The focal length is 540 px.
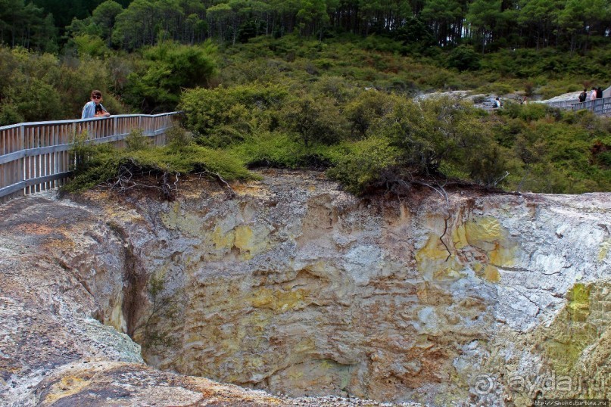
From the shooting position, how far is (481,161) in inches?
484

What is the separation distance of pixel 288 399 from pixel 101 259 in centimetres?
421

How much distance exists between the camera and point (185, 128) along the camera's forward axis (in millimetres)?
15242

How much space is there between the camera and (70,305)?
5855 millimetres

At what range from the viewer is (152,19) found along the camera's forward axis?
177ft

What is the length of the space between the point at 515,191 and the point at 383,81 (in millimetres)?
27298

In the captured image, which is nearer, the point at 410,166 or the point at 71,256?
the point at 71,256

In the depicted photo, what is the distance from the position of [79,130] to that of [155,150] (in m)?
1.65

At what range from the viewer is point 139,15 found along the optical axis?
173 ft

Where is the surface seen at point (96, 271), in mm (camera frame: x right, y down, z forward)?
(-2846, 923, 7328)

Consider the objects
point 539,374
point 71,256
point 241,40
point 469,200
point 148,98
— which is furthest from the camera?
point 241,40

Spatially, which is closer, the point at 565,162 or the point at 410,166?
the point at 410,166

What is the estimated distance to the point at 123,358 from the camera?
5.07m

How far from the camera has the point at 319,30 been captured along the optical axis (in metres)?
57.8

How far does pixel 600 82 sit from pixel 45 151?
42.2 m

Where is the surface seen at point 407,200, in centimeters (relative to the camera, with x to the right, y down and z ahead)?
(210, -7, 1103)

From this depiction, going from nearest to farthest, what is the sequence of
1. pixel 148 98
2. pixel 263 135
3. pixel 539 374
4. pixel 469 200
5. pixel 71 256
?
1. pixel 71 256
2. pixel 539 374
3. pixel 469 200
4. pixel 263 135
5. pixel 148 98

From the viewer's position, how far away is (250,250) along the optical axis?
10.6 m

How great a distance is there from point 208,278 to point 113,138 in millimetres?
3857

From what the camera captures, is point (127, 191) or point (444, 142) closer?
point (127, 191)

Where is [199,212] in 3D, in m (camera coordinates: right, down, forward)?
(-1.99, 0.16, 10.08)

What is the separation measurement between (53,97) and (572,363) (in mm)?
12339

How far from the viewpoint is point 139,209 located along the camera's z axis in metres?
9.42
